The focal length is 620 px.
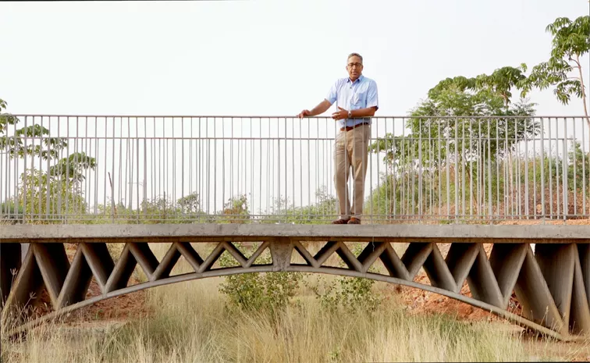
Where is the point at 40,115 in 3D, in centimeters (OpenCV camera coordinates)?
(-403, -104, 984)

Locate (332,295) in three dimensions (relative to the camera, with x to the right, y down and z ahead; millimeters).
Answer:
(936, 2876, 15727)

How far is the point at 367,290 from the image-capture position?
13.5 metres

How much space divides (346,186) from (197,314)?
5482 millimetres

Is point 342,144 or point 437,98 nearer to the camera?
point 342,144

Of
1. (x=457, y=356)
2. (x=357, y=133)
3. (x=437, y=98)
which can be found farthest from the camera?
(x=437, y=98)

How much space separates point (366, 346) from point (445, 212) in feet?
27.1

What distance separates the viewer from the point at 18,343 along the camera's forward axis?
1015 cm

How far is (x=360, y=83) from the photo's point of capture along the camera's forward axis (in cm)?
966

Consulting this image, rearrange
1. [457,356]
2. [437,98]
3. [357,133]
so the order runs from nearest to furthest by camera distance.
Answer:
[457,356] < [357,133] < [437,98]

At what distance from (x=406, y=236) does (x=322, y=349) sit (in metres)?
2.23

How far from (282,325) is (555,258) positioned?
16.0 ft

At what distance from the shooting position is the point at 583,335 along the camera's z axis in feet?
34.2

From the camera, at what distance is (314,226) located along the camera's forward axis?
31.3 feet

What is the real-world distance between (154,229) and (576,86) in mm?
19926

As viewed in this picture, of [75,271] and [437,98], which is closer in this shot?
[75,271]

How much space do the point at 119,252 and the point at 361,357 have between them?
10.2m

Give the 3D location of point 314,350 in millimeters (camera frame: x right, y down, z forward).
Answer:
(311, 2633, 9734)

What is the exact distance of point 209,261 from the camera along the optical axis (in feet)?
32.9

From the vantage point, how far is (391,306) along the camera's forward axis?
560 inches

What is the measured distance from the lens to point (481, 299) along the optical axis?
1098 cm

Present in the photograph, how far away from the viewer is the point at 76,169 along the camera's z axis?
9.47 meters
